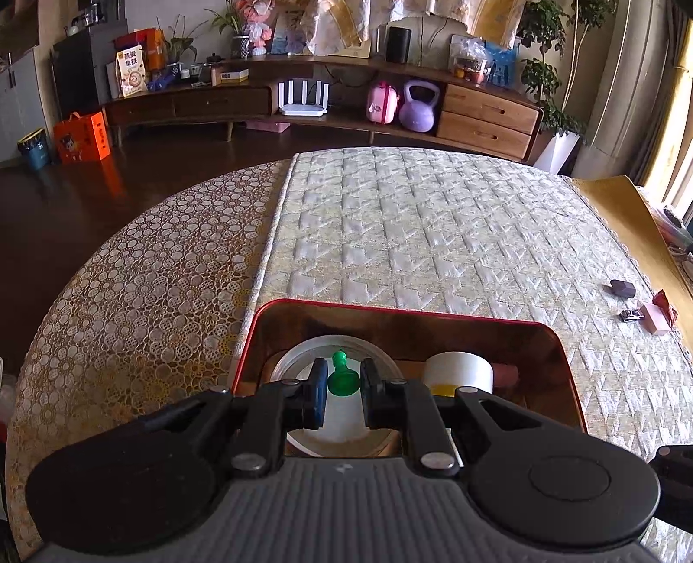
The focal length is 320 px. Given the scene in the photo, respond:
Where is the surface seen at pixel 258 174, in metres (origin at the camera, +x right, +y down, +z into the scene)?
(-0.110, -0.149, 0.396)

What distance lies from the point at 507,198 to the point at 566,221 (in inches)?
4.02

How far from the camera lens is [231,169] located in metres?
1.376

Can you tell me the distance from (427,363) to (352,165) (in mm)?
314

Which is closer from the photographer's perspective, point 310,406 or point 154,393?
point 310,406

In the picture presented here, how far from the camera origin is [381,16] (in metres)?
1.163

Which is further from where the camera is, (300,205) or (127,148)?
(127,148)

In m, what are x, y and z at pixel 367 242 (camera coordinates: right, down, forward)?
(0.023, -0.045, 0.309)

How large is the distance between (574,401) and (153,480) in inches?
7.55

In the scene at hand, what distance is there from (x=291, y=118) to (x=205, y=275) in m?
1.491

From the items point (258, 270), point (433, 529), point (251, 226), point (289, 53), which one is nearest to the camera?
point (433, 529)

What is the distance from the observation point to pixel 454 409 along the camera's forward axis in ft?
0.282

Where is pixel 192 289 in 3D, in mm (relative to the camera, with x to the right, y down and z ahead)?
(-129, 0, 258)

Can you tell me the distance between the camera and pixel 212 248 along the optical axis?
295 mm

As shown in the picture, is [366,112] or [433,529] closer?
[433,529]

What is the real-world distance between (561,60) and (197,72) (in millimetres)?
1984

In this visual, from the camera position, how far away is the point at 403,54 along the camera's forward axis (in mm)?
1343

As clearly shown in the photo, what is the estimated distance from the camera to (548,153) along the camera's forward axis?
1.338 metres

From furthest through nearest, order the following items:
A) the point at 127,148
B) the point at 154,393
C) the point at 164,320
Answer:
the point at 127,148
the point at 164,320
the point at 154,393

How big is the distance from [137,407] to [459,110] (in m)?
1.621

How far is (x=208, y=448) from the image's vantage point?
0.225 ft

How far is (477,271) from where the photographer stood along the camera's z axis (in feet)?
0.965

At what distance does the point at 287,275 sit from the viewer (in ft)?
0.890
